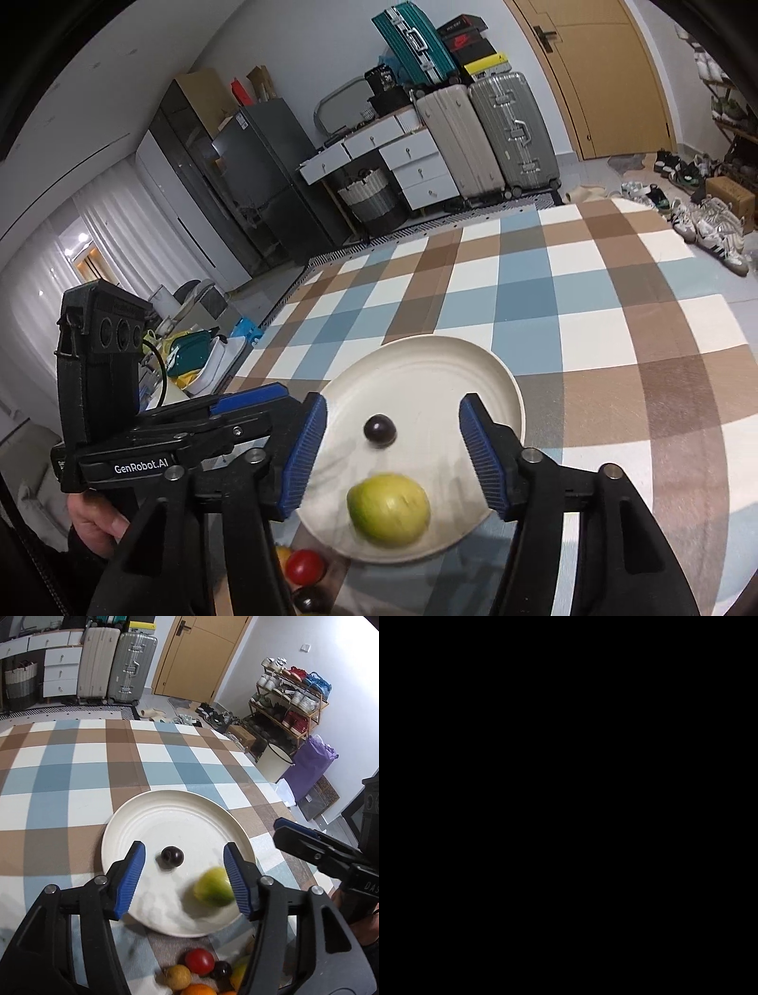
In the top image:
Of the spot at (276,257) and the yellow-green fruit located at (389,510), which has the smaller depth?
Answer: The yellow-green fruit located at (389,510) is closest.
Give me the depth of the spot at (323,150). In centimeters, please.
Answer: Close to 209.1 centimeters.
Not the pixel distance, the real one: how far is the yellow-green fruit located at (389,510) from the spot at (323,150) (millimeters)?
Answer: They're about 2581 millimeters apart.
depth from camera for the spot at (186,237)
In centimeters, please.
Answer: Somewhere near 341.0 centimeters.
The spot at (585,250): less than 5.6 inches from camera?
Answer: No.
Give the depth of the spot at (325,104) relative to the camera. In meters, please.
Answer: 2.271 meters.
